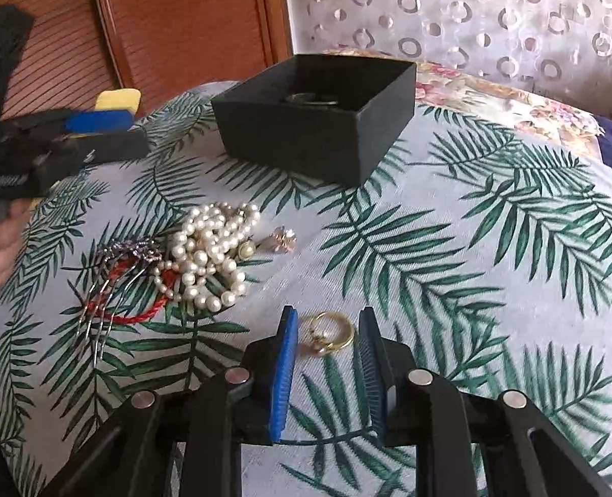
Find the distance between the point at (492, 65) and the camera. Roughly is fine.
Looks like 1408 millimetres.
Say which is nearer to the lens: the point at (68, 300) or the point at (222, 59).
Pretty sure it's the point at (68, 300).
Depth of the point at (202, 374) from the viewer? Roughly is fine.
It's 137 millimetres away.
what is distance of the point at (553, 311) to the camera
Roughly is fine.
Estimated at 124 millimetres.
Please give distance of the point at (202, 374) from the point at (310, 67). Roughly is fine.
Looks like 286 millimetres.
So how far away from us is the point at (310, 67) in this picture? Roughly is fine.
Roughly 278 millimetres.
